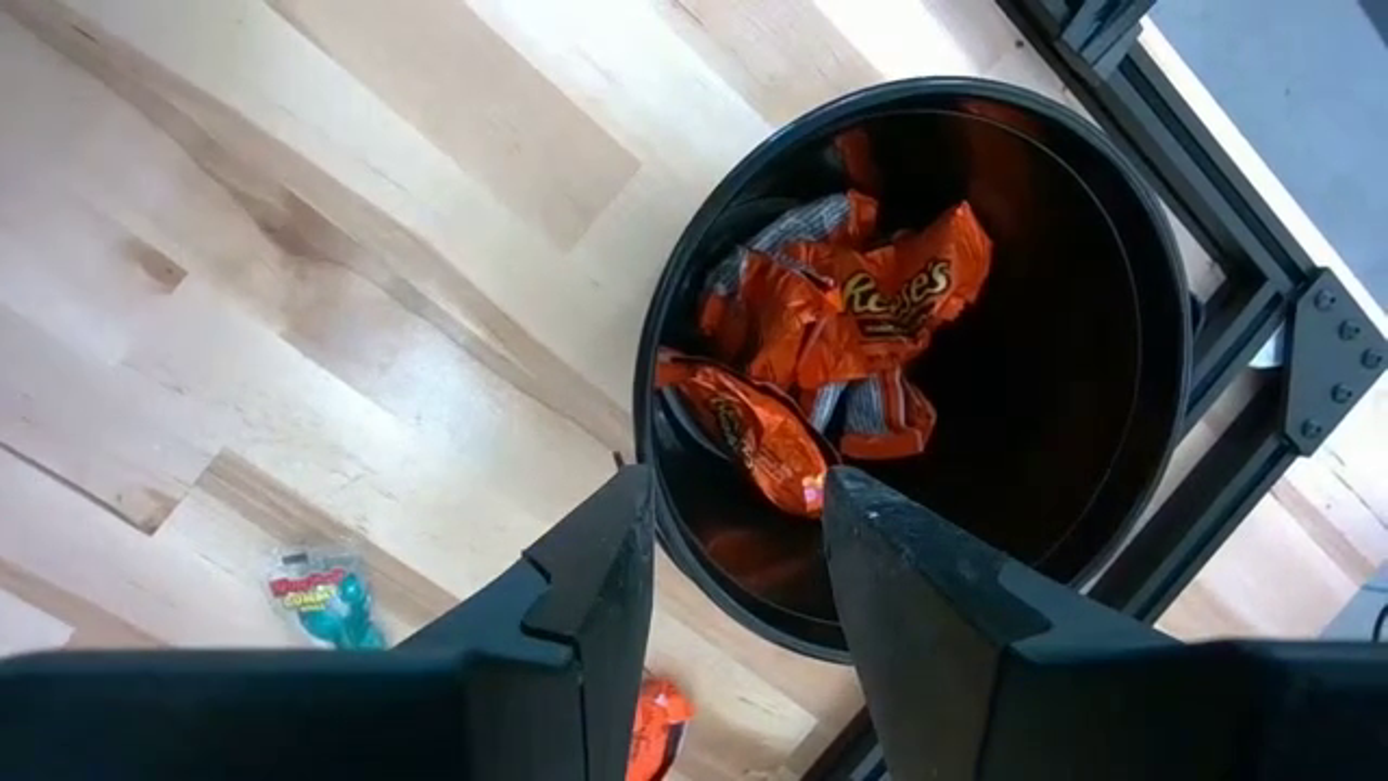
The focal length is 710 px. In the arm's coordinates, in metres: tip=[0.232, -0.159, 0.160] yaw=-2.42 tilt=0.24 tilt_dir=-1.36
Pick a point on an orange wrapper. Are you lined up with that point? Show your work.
Orange wrapper: pixel (744, 413)
Going straight down, the gripper lands at: (675, 384)
Gap right in the image ≈ 0.023 m
Gap up in the image ≈ -0.010 m
Image right, in the arm's axes = (cos(yaw), sin(yaw)) = (cos(-2.42), sin(-2.42)) = (-0.751, -0.661)
Image up, in the arm's axes = (-sin(yaw), cos(yaw)) = (0.661, -0.751)
Move = gap right × image right + gap up × image up = 0.023 × (-0.751, -0.661) + (-0.010) × (0.661, -0.751) = (-0.024, -0.008) m
Target = tip + move = (0.232, -0.159) + (-0.024, -0.008) = (0.208, -0.167) m
Distance to move = √((-0.024)² + (-0.008)²) = 0.025 m
Lined up (within 0.02 m)? 0.025 ≥ 0.02, so no
